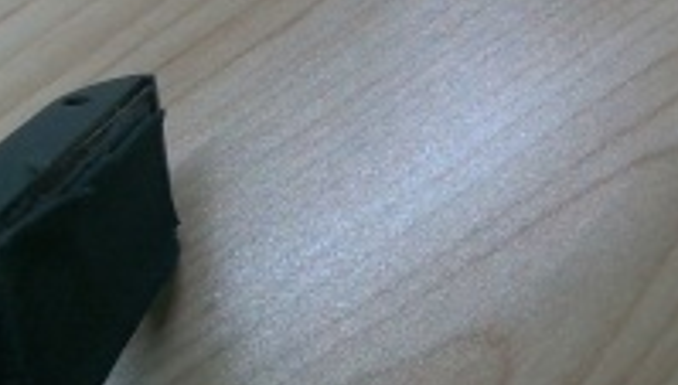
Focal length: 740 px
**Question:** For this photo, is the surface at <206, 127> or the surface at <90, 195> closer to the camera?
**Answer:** surface at <90, 195>

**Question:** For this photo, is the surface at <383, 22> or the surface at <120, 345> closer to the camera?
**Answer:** surface at <120, 345>

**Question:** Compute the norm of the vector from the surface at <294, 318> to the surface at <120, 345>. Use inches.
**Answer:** 1.0

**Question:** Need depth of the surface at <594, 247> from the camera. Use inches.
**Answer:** 3.9

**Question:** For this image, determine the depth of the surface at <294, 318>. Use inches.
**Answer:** 4.0

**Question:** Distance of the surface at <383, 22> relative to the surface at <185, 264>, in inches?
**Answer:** 1.8

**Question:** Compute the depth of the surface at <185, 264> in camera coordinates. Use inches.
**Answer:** 4.1

